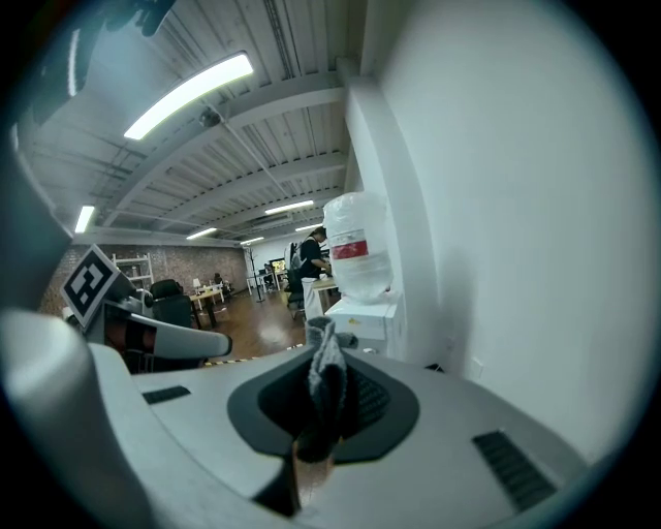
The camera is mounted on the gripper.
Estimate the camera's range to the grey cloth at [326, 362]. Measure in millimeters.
about 83 mm
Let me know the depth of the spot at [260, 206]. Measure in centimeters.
about 397.5 cm
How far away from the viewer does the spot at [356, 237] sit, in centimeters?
about 58.2 cm
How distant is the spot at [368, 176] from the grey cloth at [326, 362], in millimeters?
about 1421 mm
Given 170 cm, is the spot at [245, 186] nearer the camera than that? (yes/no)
no
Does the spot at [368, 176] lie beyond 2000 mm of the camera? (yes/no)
no
